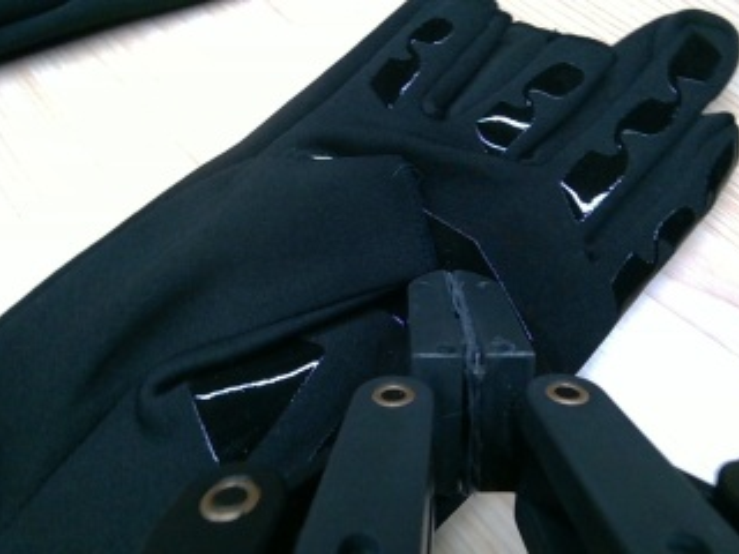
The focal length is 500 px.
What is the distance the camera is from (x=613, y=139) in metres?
0.120

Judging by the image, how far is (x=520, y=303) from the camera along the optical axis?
102 mm

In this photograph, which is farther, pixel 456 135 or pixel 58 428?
pixel 456 135

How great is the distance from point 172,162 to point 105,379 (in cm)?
6.4

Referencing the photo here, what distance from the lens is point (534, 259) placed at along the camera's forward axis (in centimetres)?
10.6

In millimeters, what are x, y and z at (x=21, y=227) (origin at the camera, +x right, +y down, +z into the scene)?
(-89, -13, 136)

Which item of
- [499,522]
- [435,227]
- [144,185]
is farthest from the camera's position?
[144,185]

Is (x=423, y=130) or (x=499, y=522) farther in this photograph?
(x=423, y=130)

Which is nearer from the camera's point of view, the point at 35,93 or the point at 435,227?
the point at 435,227

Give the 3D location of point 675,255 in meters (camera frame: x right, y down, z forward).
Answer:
(0.072, -0.005, 0.113)

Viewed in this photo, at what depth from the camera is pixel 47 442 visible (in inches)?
3.85

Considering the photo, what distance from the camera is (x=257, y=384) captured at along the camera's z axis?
100 millimetres

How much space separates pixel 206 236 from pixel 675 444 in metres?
0.111

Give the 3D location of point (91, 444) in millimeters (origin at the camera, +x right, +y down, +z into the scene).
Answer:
(-52, 32, 98)

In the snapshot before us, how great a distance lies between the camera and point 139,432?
98mm

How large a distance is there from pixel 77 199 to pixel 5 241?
0.064 feet

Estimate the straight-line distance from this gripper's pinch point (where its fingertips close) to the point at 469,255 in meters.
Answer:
0.014

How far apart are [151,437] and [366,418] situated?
0.053 metres

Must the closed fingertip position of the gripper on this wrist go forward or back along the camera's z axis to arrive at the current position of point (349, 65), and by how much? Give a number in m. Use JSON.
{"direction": "forward", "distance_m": 0.028}

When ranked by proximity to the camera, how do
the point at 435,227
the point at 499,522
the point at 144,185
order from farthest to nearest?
the point at 144,185 > the point at 435,227 > the point at 499,522

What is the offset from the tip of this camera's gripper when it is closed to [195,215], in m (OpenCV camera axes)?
(-0.057, -0.023, 0.006)

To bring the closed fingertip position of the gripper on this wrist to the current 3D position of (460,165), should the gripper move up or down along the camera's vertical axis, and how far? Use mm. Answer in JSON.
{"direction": "up", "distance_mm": 36}

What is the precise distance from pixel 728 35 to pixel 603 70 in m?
0.043

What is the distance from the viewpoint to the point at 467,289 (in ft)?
0.309

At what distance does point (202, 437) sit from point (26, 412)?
3.4 cm

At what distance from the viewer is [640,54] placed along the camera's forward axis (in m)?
0.137

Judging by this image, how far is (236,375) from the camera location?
101 millimetres
